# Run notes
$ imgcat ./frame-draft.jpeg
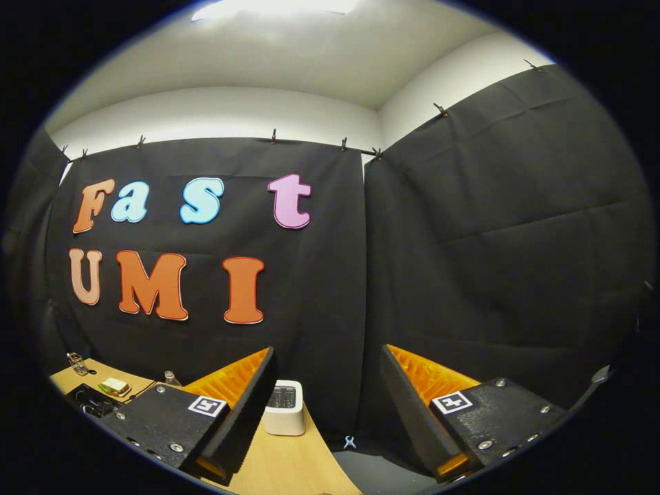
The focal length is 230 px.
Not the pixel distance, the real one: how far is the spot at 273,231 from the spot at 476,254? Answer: 713 mm.
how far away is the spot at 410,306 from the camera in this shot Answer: 680 mm.
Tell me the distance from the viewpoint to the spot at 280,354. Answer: 766 mm.
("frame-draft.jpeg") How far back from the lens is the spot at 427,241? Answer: 686 mm.
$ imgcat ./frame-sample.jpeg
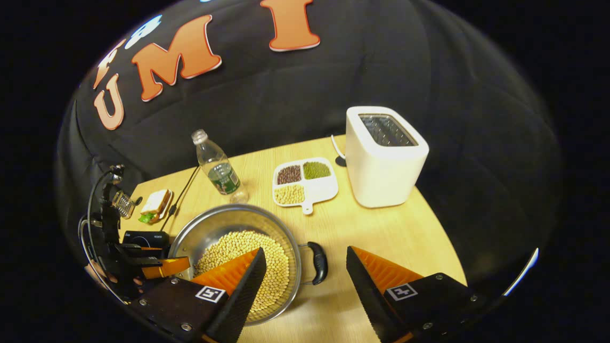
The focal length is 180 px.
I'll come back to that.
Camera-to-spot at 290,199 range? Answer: 352 mm.
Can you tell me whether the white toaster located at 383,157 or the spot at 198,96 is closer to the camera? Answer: The white toaster located at 383,157.
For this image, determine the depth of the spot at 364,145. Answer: 240 mm.
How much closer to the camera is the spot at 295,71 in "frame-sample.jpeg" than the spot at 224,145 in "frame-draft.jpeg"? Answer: 466 mm.
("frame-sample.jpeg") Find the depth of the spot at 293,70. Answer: 448 mm.
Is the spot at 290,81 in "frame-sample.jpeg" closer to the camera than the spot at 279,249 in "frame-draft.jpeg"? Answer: Yes.
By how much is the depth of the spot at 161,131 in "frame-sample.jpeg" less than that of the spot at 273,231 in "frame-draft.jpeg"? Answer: 403 mm.
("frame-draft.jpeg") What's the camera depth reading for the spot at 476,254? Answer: 513 mm.
